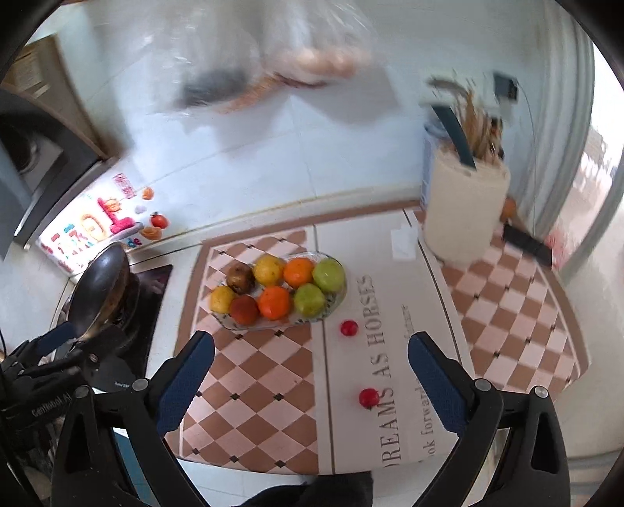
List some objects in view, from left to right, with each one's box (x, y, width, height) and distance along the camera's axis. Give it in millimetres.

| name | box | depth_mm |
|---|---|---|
| black gas stove | [55, 265, 117, 127] | 435 |
| red cherry tomato | [151, 212, 18, 17] | 588 |
| yellow fruit | [210, 285, 26, 29] | 434 |
| brown kiwi fruit | [226, 263, 29, 32] | 453 |
| yellow fruit | [253, 254, 32, 33] | 454 |
| orange fruit | [257, 286, 34, 34] | 417 |
| orange fruit | [283, 257, 32, 32] | 446 |
| green apple | [294, 284, 32, 33] | 404 |
| green apple | [312, 258, 34, 35] | 413 |
| red cherry tomato | [340, 320, 19, 17] | 390 |
| red cherry tomato | [359, 388, 21, 22] | 311 |
| beige utensil holder | [424, 150, 86, 115] | 336 |

